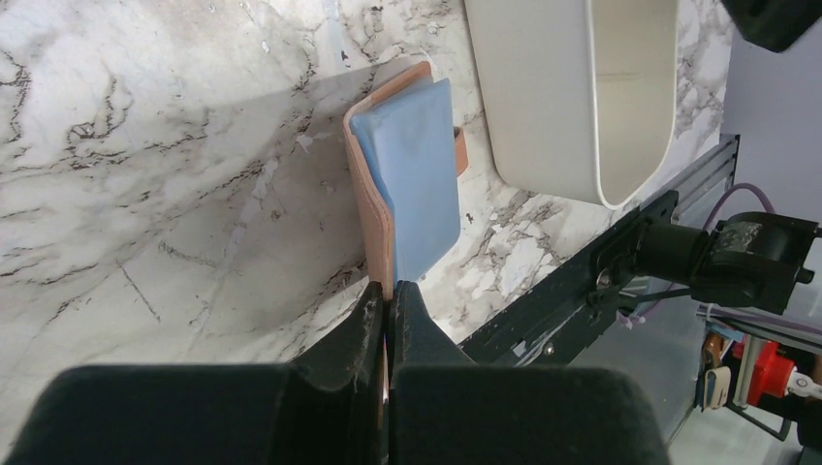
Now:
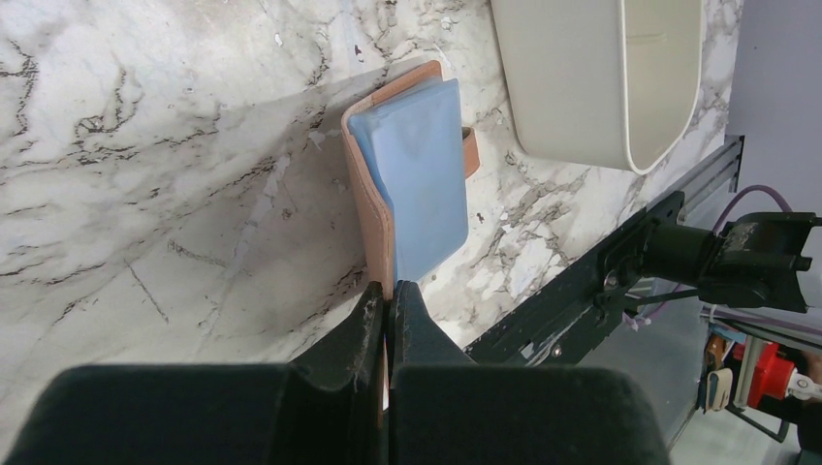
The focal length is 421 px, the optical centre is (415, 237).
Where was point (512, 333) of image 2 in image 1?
[503, 332]
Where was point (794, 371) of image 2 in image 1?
[793, 370]
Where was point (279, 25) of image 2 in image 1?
[266, 32]
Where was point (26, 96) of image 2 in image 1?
[19, 104]
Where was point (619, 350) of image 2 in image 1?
[614, 348]
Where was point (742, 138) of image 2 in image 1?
[737, 137]
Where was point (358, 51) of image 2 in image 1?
[344, 57]
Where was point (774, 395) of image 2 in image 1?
[773, 393]
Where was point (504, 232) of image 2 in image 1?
[494, 232]
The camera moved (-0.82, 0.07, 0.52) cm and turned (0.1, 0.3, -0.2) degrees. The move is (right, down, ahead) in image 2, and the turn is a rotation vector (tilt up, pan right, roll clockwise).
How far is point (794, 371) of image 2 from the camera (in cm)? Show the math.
Match in image 1: (793, 370)
Lens distortion: small
Without the rotation = (793, 370) rotated by (-0.1, -0.3, 0.2) degrees = (789, 371)
Parallax in x = 789 - 794 = -5 px, too small to triangulate
Depth by eye ≈ 115.0 cm
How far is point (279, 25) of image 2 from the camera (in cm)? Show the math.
Match in image 1: (266, 32)
Lens distortion: small
Without the rotation = (266, 32) rotated by (-0.1, -0.3, 0.2) degrees = (264, 32)
Parallax in x = 264 - 279 = -15 px
Pixels from centre = 264 - 415 = -151 px
Depth = (focal length * move right - pixels from centre * move ahead) / parallax = (421 * (-0.82) - (-151) * 0.52) / (-15) = (-345.22 - (-78.52)) / (-15) = -266.7 / (-15) = 17.8 cm
